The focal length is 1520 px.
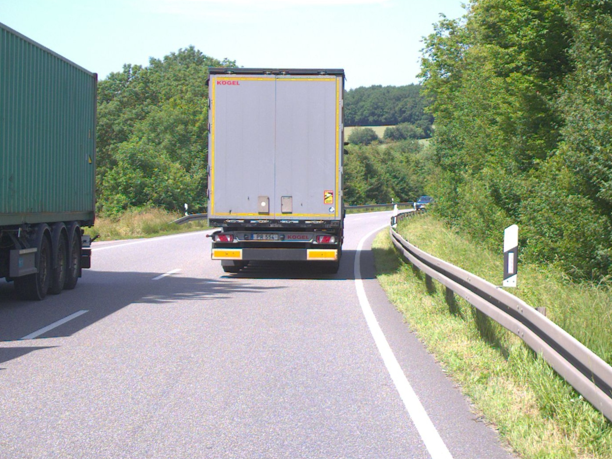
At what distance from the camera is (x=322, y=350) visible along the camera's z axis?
1552 centimetres

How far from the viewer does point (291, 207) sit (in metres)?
27.7

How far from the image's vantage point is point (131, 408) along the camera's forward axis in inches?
441

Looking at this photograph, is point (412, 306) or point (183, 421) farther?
point (412, 306)

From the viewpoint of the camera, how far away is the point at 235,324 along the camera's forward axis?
734 inches

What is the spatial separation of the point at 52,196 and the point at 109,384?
9.76 metres

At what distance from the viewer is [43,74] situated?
21140 mm

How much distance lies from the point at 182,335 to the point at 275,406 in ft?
19.3

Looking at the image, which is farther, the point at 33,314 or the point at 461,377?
the point at 33,314

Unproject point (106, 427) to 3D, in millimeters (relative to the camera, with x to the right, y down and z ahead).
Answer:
(-1341, 1320, 10237)

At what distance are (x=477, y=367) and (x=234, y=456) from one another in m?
4.68

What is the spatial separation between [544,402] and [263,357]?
4499mm

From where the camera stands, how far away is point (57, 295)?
76.5 ft

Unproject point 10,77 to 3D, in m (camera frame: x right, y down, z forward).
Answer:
(-3.70, -1.89, 19.07)

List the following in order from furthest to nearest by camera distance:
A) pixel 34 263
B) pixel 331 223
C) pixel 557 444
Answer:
pixel 331 223, pixel 34 263, pixel 557 444

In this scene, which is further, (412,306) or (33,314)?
(412,306)

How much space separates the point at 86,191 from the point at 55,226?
99.5 inches

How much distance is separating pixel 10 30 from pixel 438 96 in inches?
1924

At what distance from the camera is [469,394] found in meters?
12.0

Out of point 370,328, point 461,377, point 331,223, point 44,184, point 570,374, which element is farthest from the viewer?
point 331,223

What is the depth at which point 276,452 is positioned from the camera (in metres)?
9.35

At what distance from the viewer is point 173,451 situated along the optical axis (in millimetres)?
9316

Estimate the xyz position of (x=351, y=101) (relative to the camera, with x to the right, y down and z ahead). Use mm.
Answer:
(820, -2310, 27691)
